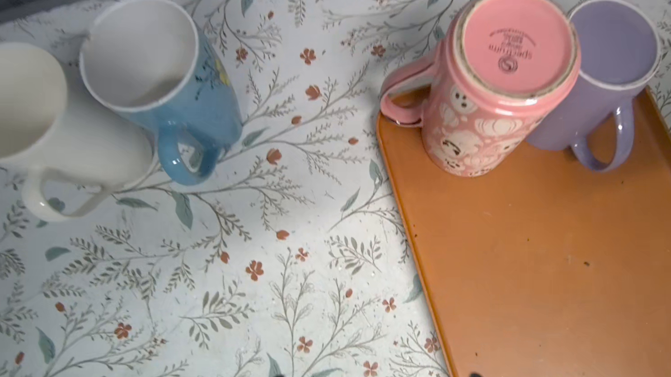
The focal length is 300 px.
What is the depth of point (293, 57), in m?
0.322
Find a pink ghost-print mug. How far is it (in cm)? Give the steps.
Pixel: (499, 70)
Edge pixels: (446, 35), (536, 125)
Size in pixels = √((536 − 446)² + (125 − 35)²) = 127 px
Physical size ≈ 7.9 cm
Distance = focal length × physical size ÷ size in pixels = 300 × 7.9 ÷ 127 = 18.7 cm
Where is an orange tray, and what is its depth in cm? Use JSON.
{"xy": [584, 289], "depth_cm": 27.7}
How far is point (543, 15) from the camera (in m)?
0.193
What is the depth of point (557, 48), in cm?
19.0
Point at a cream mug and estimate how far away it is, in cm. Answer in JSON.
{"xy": [24, 119], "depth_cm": 24.3}
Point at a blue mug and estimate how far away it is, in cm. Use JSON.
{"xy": [138, 72], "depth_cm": 24.9}
